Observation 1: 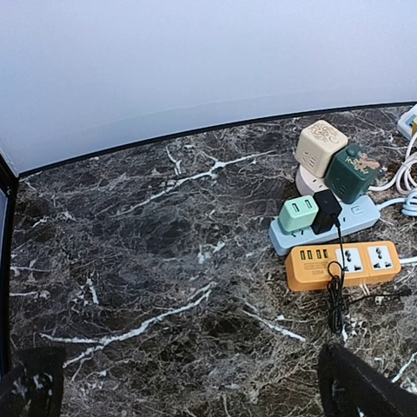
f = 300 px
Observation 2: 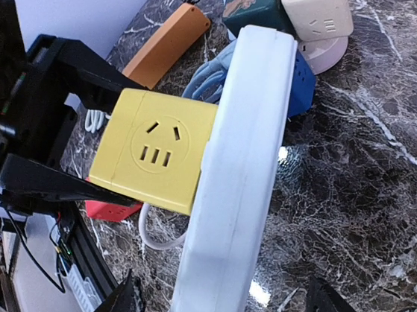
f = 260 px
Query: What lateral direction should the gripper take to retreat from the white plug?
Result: Left.
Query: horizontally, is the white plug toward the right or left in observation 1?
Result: Right.
